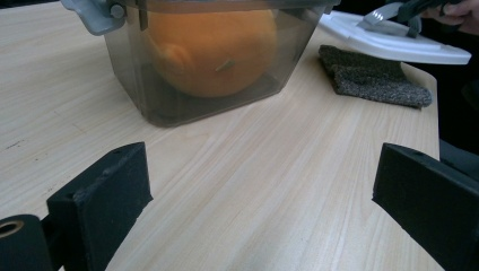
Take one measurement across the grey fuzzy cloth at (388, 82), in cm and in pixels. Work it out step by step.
Real size: about 17.2 cm
Endpoints: (325, 68), (430, 92)
Apparent size = sqrt((430 - 325)^2 + (92 - 68)^2) = 108 px
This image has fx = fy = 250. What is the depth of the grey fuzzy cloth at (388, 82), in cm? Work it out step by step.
Depth = focal length * real size / apparent size = 250 * 17.2 / 108 = 39.8 cm
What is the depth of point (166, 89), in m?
0.21
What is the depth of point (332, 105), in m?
0.34
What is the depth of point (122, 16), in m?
0.16
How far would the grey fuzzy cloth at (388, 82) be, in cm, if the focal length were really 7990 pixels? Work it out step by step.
Depth = focal length * real size / apparent size = 7990 * 17.2 / 108 = 1272.5 cm
